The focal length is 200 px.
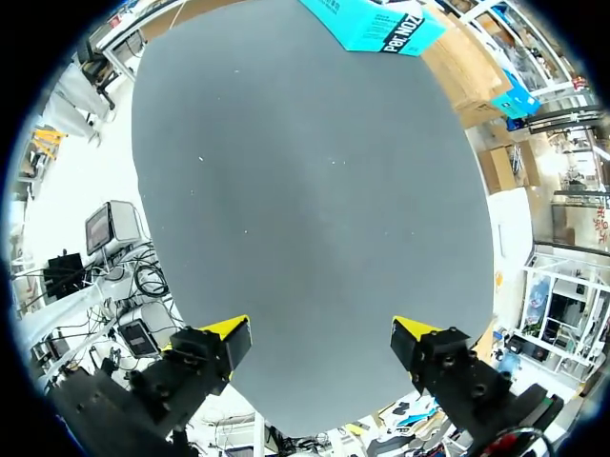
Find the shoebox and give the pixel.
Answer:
(376,23)

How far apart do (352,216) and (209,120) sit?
0.280m

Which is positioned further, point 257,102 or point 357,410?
point 357,410

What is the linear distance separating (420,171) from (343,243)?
0.656 ft

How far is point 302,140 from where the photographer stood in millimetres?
273

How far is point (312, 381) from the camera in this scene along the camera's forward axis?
0.313 meters

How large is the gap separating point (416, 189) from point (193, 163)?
37.2cm

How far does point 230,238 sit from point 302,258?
0.359ft

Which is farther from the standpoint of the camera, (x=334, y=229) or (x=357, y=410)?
(x=357, y=410)

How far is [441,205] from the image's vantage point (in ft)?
1.088

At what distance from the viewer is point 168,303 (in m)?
0.834

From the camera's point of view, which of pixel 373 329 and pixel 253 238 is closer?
pixel 253 238

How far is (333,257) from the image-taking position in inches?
11.75

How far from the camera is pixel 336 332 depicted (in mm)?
312

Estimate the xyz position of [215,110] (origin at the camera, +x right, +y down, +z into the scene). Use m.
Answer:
(-0.165, -0.213, 0.241)

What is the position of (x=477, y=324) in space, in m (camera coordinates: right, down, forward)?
(0.460, 0.235, 0.402)

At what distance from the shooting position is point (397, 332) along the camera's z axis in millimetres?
91

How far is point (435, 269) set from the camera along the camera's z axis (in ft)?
1.116
